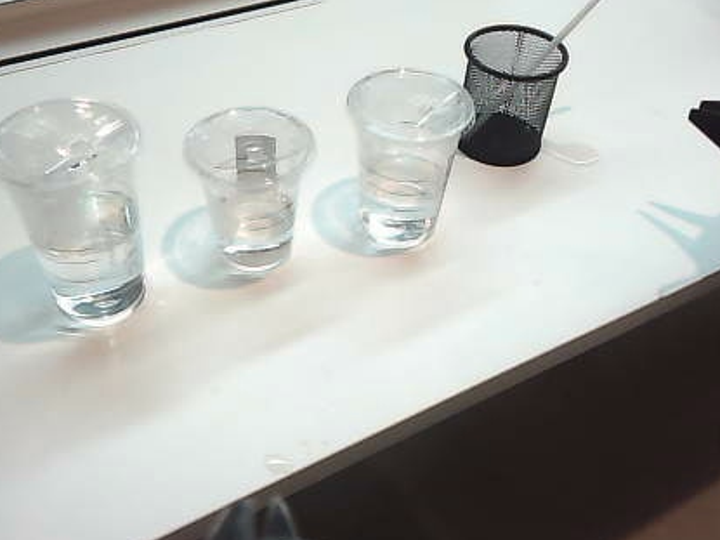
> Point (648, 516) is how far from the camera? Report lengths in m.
Estimated at 1.228 m.
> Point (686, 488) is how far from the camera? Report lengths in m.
Estimated at 1.265 m.
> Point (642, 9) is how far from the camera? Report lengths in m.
Estimated at 0.966 m.
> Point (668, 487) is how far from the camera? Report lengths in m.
Estimated at 1.266 m.
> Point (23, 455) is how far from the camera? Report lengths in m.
Estimated at 0.507 m.
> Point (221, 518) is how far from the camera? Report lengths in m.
Estimated at 0.492 m.
